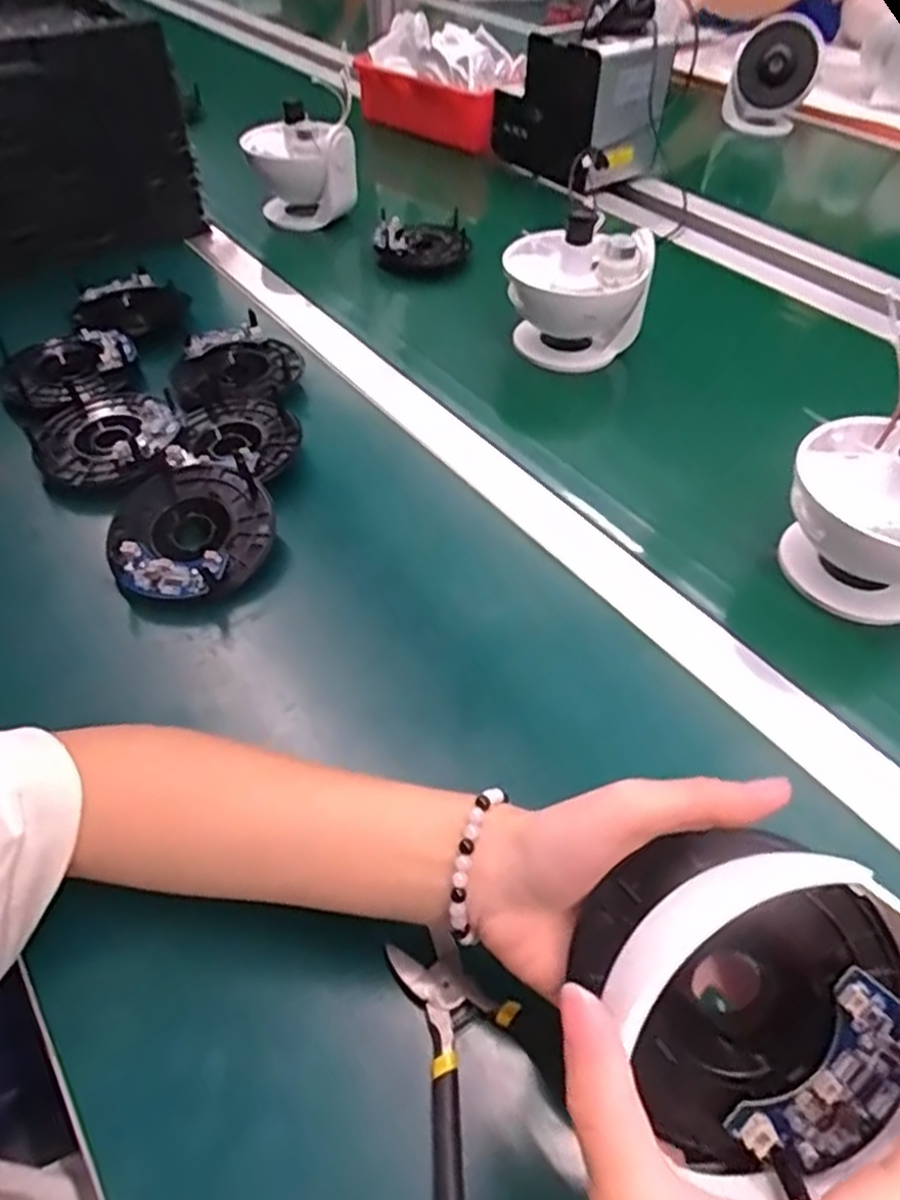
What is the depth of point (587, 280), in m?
0.568
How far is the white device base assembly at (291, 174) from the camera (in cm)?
78.1
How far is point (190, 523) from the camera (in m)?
0.448
